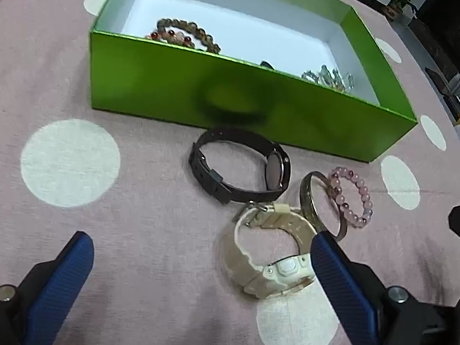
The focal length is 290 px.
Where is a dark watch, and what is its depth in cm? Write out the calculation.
Pixel: (278, 163)
Edges: (190, 165), (289, 163)
Size in pixels = √((289 − 190)² + (165 − 163)²) = 99 px
Physical size ≈ 6.9 cm
Depth = focal length × physical size / size in pixels = 290 × 6.9 / 99 = 20.2 cm
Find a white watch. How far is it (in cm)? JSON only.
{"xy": [281, 277], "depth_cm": 14.6}
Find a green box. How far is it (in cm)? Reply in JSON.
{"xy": [138, 75], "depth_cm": 18.3}
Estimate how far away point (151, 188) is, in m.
0.194
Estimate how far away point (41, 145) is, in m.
0.185
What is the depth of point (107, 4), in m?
0.172
